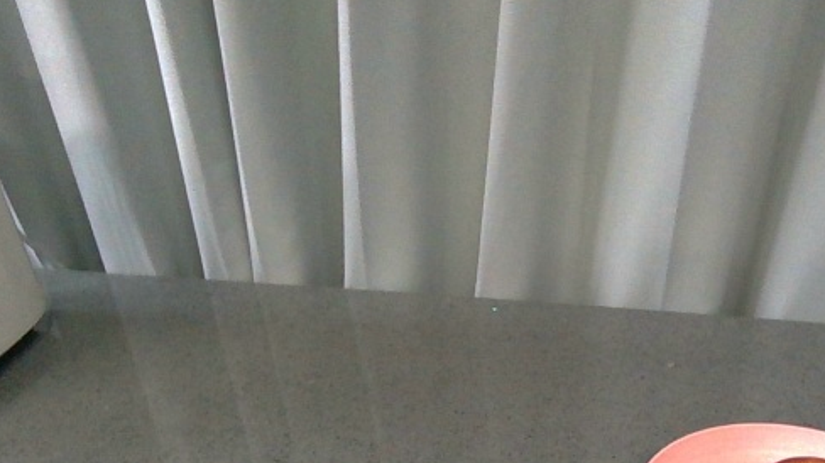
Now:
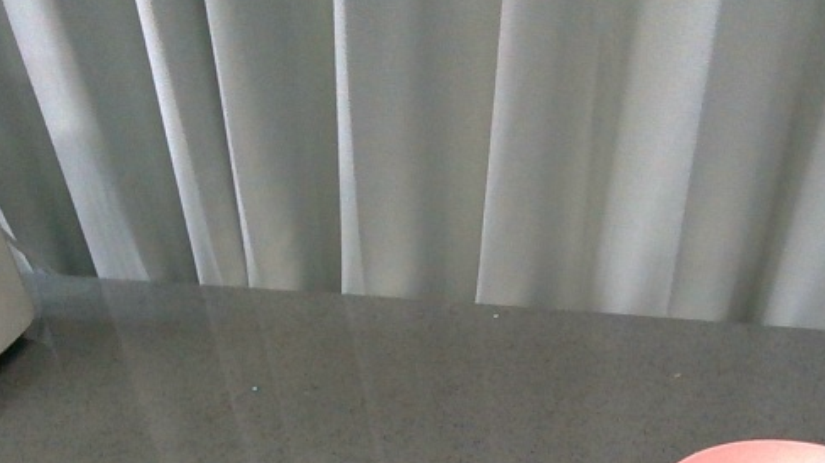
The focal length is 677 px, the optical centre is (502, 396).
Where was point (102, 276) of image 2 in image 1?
[110, 271]
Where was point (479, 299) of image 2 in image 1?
[478, 293]
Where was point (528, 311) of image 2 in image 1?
[526, 305]
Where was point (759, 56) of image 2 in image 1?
[749, 56]
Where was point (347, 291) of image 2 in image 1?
[349, 285]
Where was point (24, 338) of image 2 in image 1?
[35, 331]
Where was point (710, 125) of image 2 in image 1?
[702, 123]
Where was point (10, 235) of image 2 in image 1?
[22, 232]
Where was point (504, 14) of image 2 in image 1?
[503, 15]
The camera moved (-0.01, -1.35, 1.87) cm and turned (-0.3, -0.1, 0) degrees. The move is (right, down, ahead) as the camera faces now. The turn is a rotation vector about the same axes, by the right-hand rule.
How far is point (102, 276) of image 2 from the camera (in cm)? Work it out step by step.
Same point in image 1: (110, 271)
Lens distortion: small
With the camera's turn undone = (110, 271) rotated by (0.3, 0.1, 0) degrees = (111, 267)
Parallax in x = 111 − 102 = 9 px, too small to triangulate
Estimated depth ≈ 80.4 cm
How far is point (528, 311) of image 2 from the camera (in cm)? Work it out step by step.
Same point in image 1: (526, 305)
Lens distortion: small
With the camera's turn undone = (526, 305) rotated by (0.3, 0.1, 0) degrees = (527, 301)
Parallax in y = 301 − 311 = -10 px
Pixels from centre = 301 − 396 = -95 px
Depth = (focal length × move down − pixels from centre × move ahead) / parallax = (677 × (-1.35) − (-95) × 1.87) / (-10) = (-913.95 − (-177.65)) / (-10) = -736.3 / (-10) = 73.6 cm
